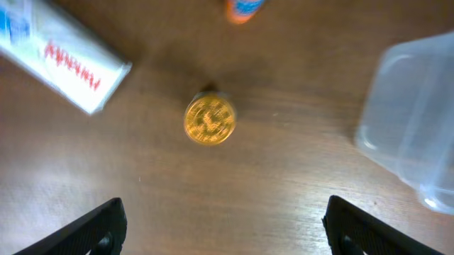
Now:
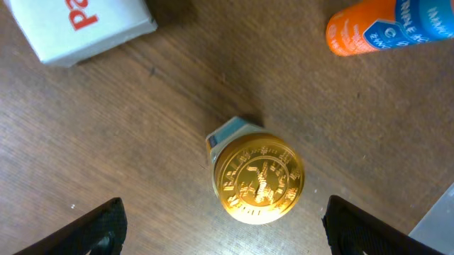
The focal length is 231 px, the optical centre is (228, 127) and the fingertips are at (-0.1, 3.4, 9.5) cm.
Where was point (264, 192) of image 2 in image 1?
[211, 126]
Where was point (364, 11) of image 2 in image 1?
out of view
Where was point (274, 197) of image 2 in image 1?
[219, 127]
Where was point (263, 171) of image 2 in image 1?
[205, 116]
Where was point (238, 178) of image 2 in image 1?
[195, 124]
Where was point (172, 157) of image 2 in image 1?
[175, 133]
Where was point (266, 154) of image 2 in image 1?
[203, 106]
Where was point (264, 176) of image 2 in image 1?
[206, 118]
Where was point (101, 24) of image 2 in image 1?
[104, 81]
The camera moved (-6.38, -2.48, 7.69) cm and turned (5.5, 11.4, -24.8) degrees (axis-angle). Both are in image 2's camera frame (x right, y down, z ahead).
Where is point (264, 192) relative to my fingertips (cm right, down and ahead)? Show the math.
In image 1: (211, 126)
Lens distortion: small
Without the rotation = (211, 126) rotated by (-5.5, -11.4, 24.8) degrees = (162, 131)
Shift in x = 162 - 264 = -102 px
Pixels from centre = 162 - 228 = -66 px
Depth = (focal length · move right - pixels from centre · move ahead) / shift = (231 · (-6.38) - (-66) · 7.69) / (-102) = (-1473.78 - (-507.54)) / (-102) = -966.24 / (-102) = 9.5 cm
Right of the camera = (x - centre x) · depth / focal length = (264 - 228) · 9.5 / 231 = 1.5 cm
Down from the camera = (y - centre y) · depth / focal length = (192 - 127) · 9.5 / 231 = 2.7 cm
Offset = (right, down, depth) - fingertips = (1.5, 2.7, 9.5) - (-0.1, 3.4, 9.5) = (1.6, -0.7, 0.0) cm
Would closing now pinch that exact spot? yes
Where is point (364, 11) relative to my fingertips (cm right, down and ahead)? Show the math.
In image 1: out of view, so can't triangulate
Estimated depth ≈ 11.3 cm
Right of the camera ≈ 6.8 cm
Down from the camera ≈ -5.8 cm
Offset = (right, down, depth) - fingertips = (6.8, -5.8, 11.3) - (-0.1, 3.4, 9.5) = (6.9, -9.2, 1.8) cm
Would closing now pinch that exact spot? no
